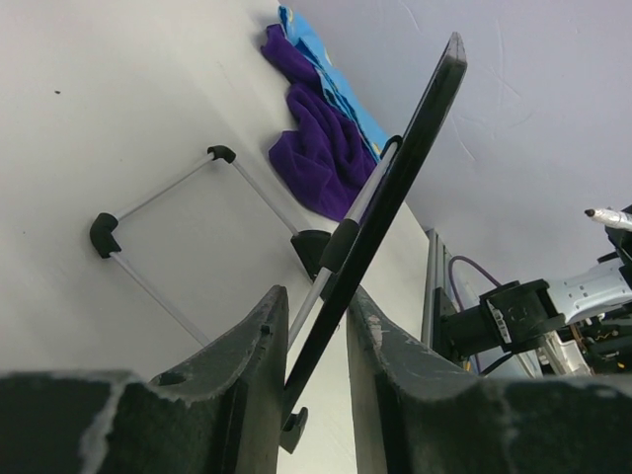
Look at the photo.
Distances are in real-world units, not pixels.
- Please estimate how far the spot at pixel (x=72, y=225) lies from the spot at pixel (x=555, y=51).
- Estimated: 75.4 cm.
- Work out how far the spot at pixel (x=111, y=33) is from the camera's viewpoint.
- It's 31.5 cm away.
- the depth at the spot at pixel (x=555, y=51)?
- Approximately 68.4 cm.
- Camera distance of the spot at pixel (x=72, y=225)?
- Looks like 22.1 cm.
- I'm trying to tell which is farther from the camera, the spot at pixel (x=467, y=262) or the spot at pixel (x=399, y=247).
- The spot at pixel (x=467, y=262) is the farther one.
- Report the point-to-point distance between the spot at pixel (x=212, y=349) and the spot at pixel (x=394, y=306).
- About 45.6 cm, straight-line.
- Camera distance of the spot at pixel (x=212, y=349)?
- 9.0 cm.
